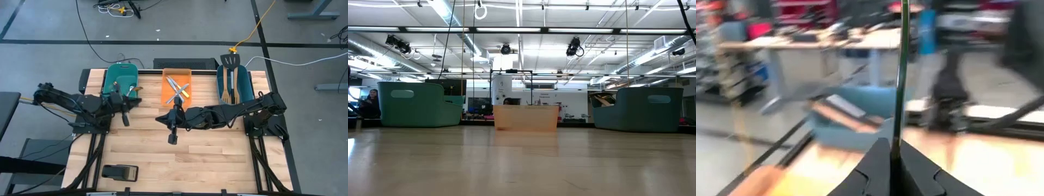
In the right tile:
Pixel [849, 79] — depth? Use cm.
329.8
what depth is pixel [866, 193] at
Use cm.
6.0
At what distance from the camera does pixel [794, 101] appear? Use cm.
303.3
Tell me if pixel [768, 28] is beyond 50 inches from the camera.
yep
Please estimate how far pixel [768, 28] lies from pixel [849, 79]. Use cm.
113.2
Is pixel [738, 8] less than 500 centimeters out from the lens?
yep
